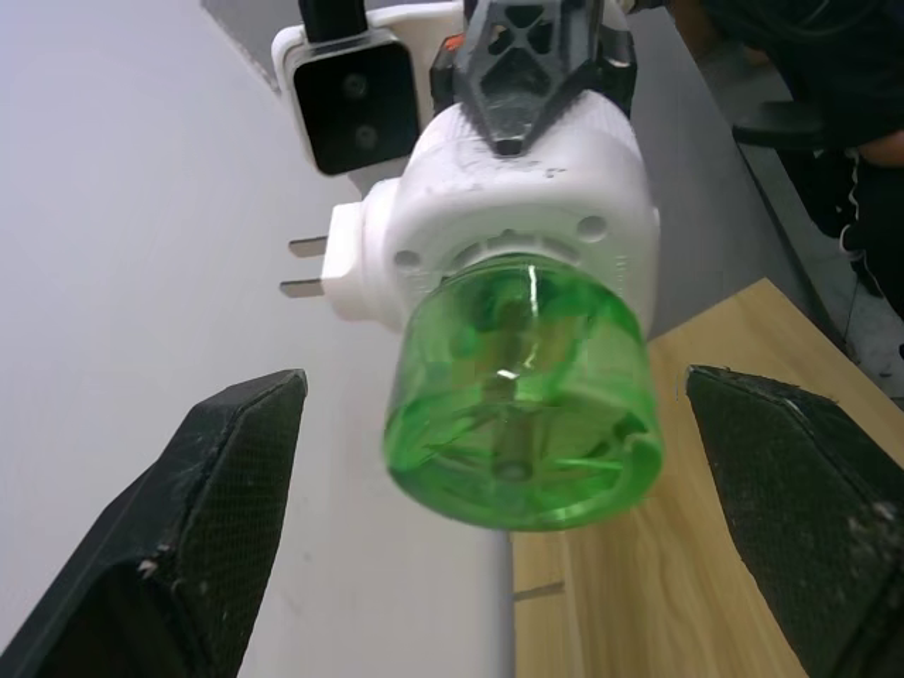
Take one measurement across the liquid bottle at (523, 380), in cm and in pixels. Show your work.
Real size ≈ 4.7 cm
Edge pixels: (523, 254), (523, 530)
Size in the image = 530 - 254 = 276 px
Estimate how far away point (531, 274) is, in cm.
9.0
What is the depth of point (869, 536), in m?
0.06
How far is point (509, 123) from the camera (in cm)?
9.6
